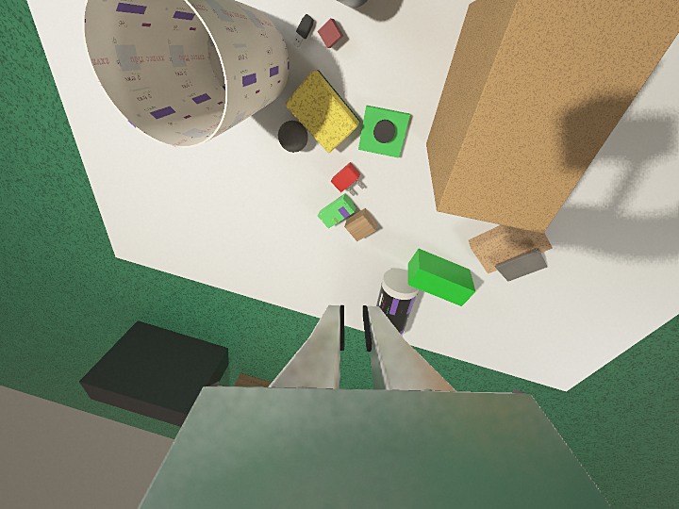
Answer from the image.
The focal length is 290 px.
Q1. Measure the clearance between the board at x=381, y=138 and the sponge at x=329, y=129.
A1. 0.5 centimetres.

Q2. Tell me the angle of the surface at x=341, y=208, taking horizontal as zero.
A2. 0°.

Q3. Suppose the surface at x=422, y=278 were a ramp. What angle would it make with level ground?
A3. 0°.

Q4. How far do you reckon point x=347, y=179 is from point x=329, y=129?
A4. 7.8 centimetres.

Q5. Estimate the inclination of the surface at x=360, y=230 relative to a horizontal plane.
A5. 0°.

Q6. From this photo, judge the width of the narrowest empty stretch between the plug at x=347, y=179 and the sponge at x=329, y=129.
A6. 3.2 centimetres.

